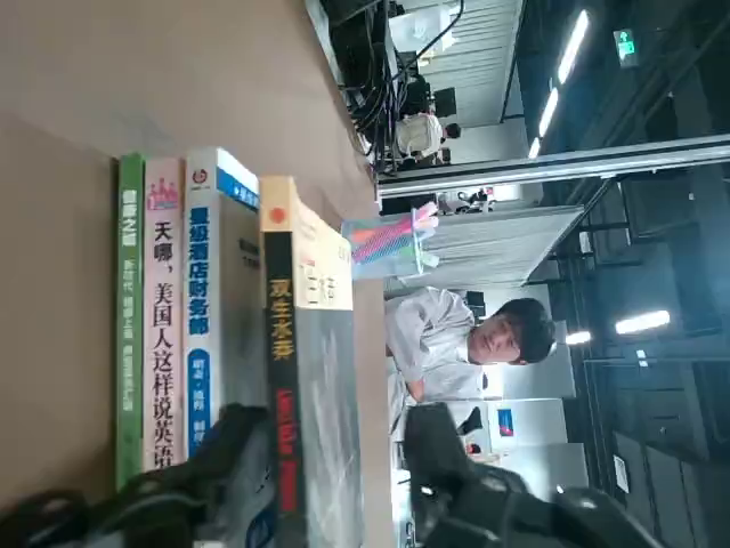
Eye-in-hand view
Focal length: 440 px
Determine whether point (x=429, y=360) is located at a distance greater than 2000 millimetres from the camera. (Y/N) N
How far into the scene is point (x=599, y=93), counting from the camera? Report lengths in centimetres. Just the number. 474.7
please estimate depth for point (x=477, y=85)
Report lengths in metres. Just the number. 5.901
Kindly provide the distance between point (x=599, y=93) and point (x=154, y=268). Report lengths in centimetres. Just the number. 562.9
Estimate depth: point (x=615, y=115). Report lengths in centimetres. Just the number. 445.9
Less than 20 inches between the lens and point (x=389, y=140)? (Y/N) N
